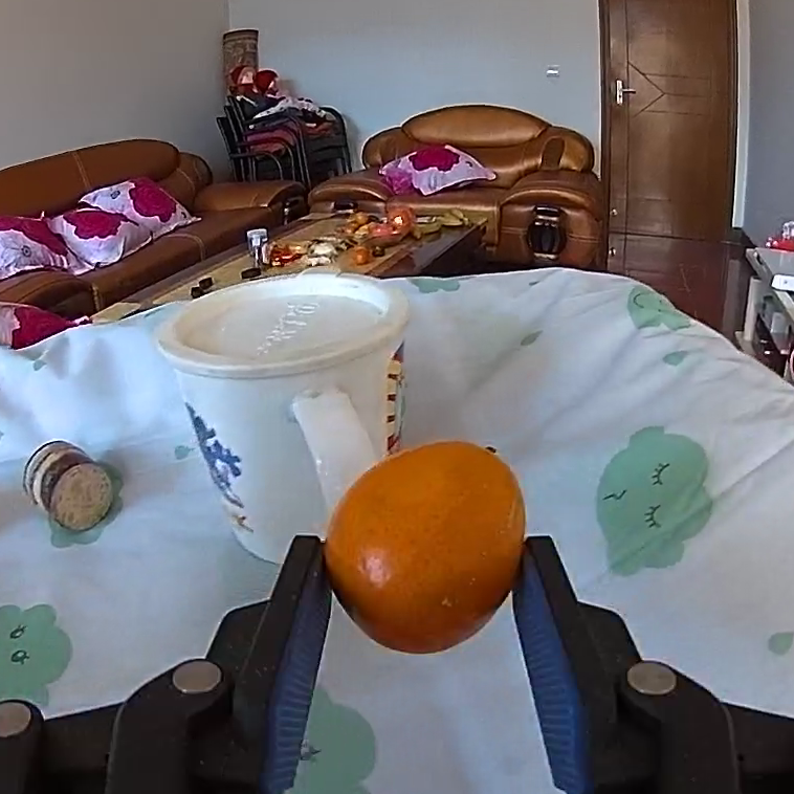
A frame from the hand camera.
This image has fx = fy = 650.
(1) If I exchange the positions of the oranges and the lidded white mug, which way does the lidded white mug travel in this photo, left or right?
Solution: Right.
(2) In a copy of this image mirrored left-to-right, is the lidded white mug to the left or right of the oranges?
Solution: Right.
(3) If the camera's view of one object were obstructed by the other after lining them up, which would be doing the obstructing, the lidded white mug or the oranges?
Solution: The oranges.
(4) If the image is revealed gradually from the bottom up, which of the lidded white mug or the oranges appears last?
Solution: The lidded white mug.
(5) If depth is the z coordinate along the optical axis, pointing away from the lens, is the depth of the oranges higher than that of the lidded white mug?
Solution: No.
